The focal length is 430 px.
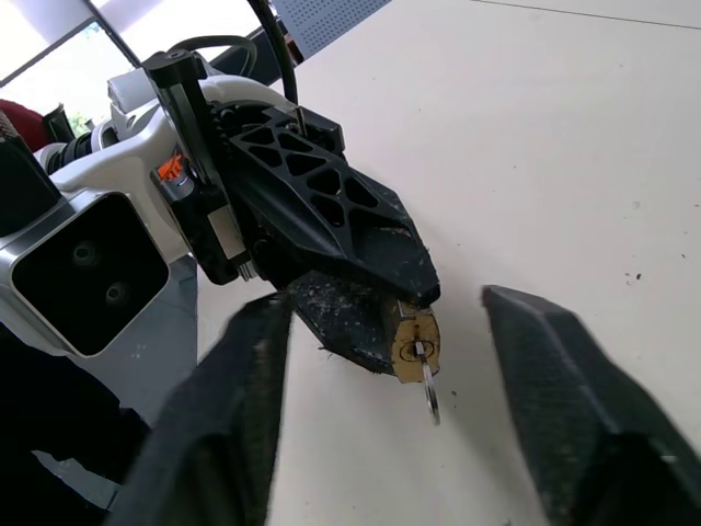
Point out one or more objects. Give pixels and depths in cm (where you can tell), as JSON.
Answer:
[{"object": "key", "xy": [427, 388]}, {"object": "padlock", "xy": [415, 343], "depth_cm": 10.2}]

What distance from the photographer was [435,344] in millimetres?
103

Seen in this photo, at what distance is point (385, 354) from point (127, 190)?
3.70 inches

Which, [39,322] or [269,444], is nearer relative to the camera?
[269,444]

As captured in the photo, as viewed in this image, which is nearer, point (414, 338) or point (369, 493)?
point (414, 338)

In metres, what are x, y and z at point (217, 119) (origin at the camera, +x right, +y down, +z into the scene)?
(-0.037, -0.042, 0.126)

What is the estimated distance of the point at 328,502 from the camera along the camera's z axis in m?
0.178

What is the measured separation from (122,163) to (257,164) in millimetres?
52

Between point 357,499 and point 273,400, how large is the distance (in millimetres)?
116

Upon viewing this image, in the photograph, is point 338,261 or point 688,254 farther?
point 688,254

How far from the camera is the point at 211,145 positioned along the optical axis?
121 millimetres

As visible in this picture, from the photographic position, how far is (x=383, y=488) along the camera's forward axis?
0.170m

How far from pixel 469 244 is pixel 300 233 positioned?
0.160 meters

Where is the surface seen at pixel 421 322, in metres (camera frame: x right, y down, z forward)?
(0.017, 0.014, 0.099)

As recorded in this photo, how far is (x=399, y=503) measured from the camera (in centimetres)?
16.3

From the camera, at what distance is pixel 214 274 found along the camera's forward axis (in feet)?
0.476

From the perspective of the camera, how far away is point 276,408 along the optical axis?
0.275 ft

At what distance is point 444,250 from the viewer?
24.5 centimetres
